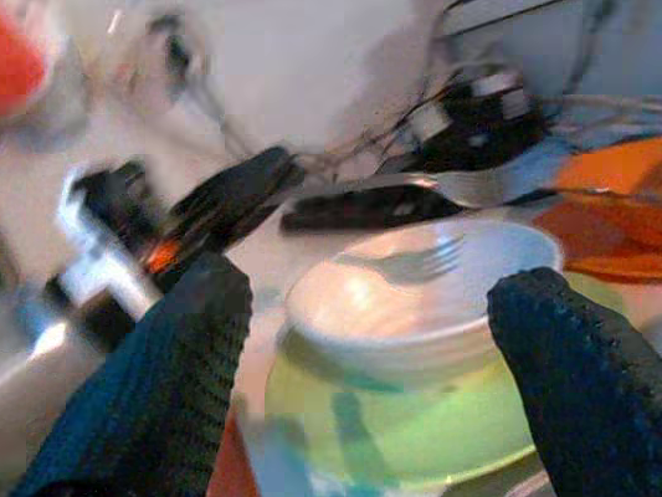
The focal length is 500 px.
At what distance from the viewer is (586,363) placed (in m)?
0.069

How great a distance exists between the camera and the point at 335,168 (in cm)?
81.1

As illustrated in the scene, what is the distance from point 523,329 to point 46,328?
0.193 meters

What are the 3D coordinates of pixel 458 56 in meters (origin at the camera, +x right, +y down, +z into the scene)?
(0.214, -0.323, 0.820)

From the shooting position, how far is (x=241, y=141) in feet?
2.528

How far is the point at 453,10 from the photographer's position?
77.4 cm

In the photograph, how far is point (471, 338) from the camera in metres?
0.222

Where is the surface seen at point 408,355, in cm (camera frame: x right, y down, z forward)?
(3.6, 5.0, 23.2)

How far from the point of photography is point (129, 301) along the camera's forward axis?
0.710ft

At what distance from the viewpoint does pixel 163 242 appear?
231 millimetres

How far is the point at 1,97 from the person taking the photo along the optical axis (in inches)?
24.72

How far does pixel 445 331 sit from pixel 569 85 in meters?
0.539

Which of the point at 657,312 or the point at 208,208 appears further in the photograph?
the point at 657,312

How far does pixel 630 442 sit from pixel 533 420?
0.027 metres

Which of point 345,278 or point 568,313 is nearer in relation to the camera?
point 568,313

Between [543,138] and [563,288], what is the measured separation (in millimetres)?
654

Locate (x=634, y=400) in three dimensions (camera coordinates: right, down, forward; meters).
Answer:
(0.038, 0.019, 0.061)

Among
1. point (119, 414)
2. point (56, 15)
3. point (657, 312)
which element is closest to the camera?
point (119, 414)

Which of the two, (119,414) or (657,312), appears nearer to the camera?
(119,414)

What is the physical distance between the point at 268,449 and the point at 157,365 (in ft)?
0.830

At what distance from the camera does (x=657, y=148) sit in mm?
419

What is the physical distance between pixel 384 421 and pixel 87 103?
65.9 cm

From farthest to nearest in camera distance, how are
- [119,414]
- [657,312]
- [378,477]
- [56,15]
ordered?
1. [56,15]
2. [657,312]
3. [378,477]
4. [119,414]
